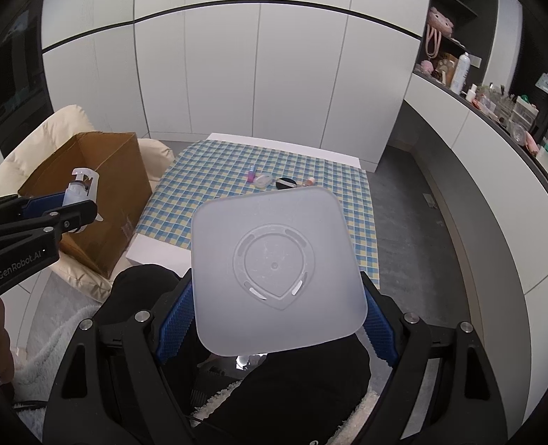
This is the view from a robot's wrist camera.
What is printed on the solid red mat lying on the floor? The mat isn't solid red; it has a blue and yellowish checkered pattern.
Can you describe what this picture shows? A pale grey, rounded-square plastic object is held in front of the camera, with a checkered mat holding a few small items beyond it, a cardboard box to the left, and white cabinets around the room.
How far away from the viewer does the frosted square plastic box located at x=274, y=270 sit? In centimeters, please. 9.7
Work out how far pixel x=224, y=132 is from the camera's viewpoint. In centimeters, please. 141.8
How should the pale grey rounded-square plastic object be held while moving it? Grip it evenly on opposite sides and avoid squeezing hard, so the plastic doesn't flex or slip.
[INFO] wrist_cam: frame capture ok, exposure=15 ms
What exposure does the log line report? 15 ms
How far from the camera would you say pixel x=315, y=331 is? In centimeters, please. 8.5
